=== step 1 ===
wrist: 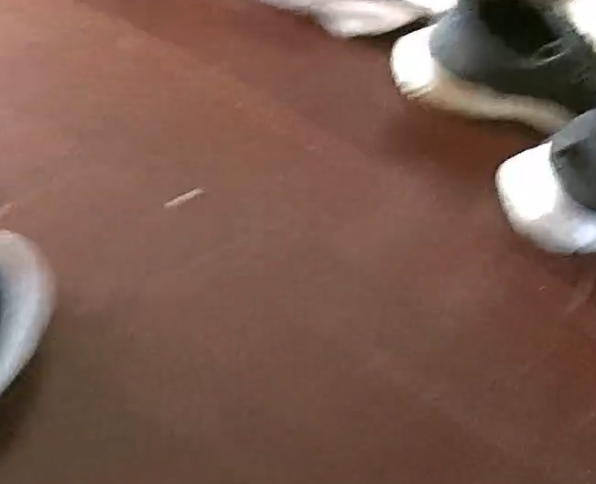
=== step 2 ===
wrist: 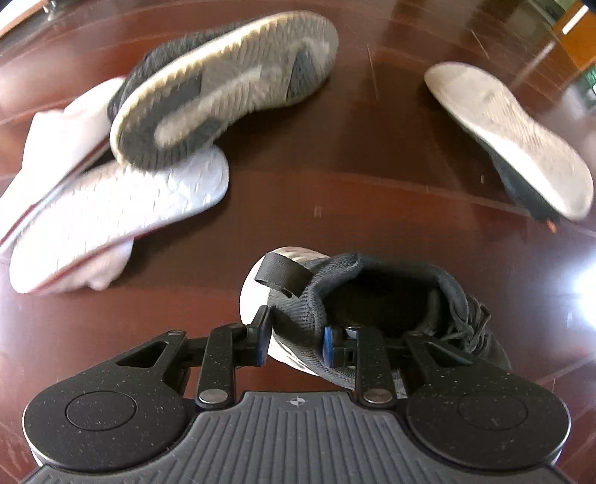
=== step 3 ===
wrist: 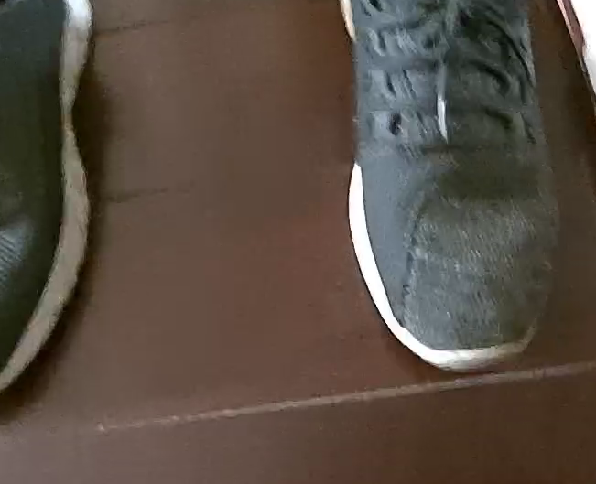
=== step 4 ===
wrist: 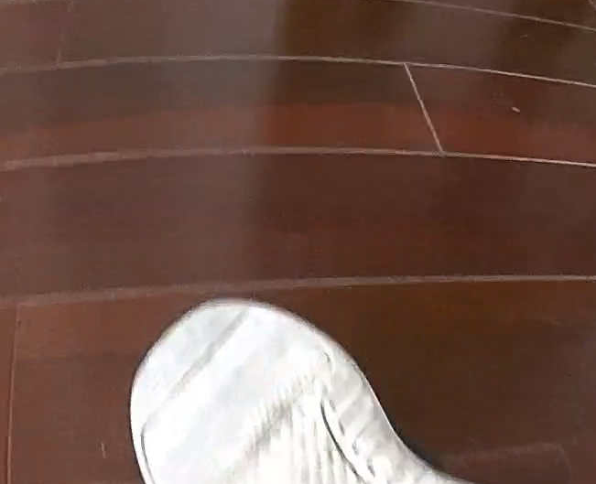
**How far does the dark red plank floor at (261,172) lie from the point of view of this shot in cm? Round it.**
41

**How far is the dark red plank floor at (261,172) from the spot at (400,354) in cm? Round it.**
14

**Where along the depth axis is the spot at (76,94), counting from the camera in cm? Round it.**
45

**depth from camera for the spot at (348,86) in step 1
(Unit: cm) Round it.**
54

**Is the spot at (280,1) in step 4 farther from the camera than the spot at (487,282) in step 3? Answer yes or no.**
yes

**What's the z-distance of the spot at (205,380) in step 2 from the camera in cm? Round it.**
7

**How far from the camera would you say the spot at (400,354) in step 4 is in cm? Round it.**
34

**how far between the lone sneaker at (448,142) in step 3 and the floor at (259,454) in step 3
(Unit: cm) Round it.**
17

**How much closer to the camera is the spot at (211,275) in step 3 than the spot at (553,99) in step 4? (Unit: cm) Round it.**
17

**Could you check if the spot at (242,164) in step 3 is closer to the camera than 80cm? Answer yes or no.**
yes

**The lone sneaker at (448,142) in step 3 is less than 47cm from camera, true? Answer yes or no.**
yes

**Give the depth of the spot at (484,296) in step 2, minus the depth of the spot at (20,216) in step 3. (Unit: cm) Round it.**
-8

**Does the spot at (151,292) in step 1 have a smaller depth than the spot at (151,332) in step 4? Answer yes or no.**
no

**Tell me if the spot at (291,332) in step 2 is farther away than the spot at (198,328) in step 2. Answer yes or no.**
no

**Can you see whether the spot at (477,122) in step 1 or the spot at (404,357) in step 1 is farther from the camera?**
spot at (477,122) in step 1

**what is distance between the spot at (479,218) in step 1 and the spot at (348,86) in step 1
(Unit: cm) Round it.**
15

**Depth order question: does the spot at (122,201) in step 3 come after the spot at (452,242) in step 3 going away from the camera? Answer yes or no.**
yes

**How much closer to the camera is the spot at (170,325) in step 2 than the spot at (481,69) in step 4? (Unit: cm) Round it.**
33

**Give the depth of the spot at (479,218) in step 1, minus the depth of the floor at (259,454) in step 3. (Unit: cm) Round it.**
18

